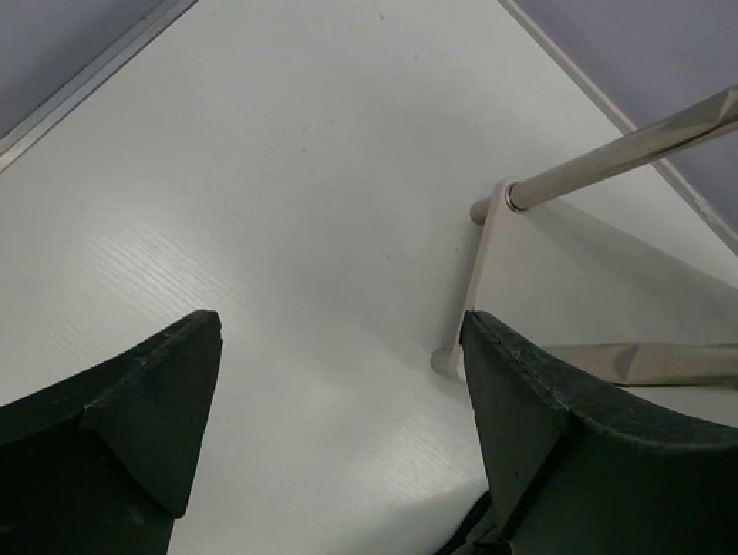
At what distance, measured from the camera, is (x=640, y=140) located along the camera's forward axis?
38.4cm

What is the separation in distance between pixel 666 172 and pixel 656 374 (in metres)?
0.476

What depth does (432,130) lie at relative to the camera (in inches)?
22.73

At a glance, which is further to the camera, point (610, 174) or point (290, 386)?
point (290, 386)

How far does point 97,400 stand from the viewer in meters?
0.086

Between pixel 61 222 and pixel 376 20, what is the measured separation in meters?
0.362

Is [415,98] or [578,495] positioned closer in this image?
[578,495]

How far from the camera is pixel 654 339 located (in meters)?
0.573

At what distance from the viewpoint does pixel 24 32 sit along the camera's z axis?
36.9cm

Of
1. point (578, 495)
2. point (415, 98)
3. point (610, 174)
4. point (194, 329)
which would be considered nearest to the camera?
point (578, 495)

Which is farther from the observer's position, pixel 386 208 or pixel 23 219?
pixel 386 208

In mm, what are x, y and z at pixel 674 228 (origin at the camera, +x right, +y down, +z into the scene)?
(378, -61, 687)

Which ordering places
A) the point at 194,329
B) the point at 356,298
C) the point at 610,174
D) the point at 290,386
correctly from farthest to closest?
1. the point at 356,298
2. the point at 290,386
3. the point at 610,174
4. the point at 194,329

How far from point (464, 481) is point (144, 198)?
0.392 metres

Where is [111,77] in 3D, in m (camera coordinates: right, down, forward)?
(-0.221, -0.172, 0.467)

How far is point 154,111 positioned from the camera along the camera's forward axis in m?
0.476

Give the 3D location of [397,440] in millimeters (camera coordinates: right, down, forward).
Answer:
(26, 150, 520)

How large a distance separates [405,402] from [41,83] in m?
0.412

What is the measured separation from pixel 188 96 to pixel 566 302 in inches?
15.67

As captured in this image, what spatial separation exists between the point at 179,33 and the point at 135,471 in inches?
19.32

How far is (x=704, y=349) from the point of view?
286mm

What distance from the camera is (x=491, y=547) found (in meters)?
0.467

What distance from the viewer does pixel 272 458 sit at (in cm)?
47.6
